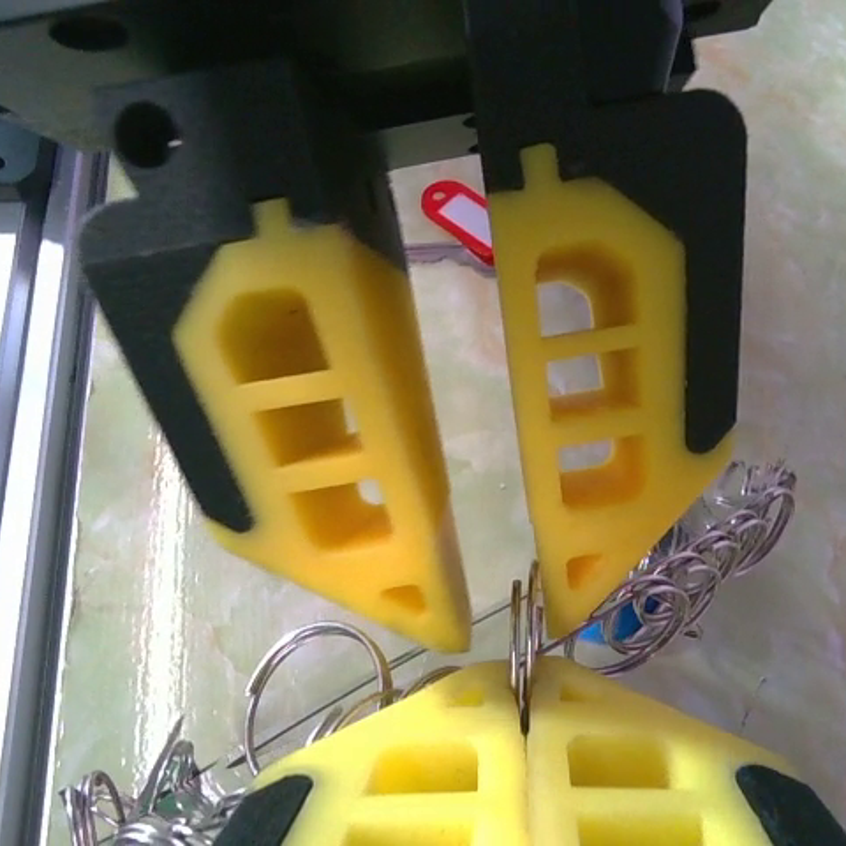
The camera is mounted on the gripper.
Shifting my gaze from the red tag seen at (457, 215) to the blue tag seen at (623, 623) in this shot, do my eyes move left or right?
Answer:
right
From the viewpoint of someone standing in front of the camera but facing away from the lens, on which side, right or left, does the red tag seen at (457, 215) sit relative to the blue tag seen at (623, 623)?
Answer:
left
